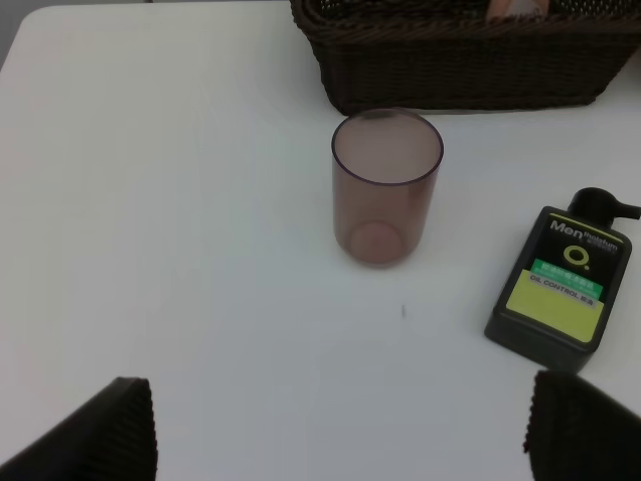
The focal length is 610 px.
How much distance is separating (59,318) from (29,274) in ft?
0.162

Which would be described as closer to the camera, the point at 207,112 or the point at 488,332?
the point at 488,332

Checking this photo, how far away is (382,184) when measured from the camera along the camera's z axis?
36.5cm

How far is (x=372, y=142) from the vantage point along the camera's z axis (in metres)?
0.412

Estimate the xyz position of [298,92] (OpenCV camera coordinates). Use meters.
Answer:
(-0.021, -0.140, 0.577)

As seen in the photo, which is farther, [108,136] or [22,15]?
[22,15]

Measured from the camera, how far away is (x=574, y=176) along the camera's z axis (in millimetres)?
508

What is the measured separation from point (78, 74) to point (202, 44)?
12.3 cm

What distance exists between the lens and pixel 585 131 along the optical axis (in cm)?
54.0

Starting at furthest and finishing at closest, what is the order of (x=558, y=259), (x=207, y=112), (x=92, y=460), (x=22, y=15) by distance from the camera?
1. (x=22, y=15)
2. (x=207, y=112)
3. (x=558, y=259)
4. (x=92, y=460)

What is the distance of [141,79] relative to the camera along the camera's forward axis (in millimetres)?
589

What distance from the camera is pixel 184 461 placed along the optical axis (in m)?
0.366

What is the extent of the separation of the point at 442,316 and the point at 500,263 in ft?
0.217

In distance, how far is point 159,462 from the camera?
1.197 feet

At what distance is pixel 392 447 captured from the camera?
14.60 inches

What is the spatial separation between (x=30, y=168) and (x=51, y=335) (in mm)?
170

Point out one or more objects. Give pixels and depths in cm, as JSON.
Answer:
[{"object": "cup", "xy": [385, 184], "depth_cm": 36.4}]

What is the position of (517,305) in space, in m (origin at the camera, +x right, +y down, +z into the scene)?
(0.125, 0.041, 0.390)
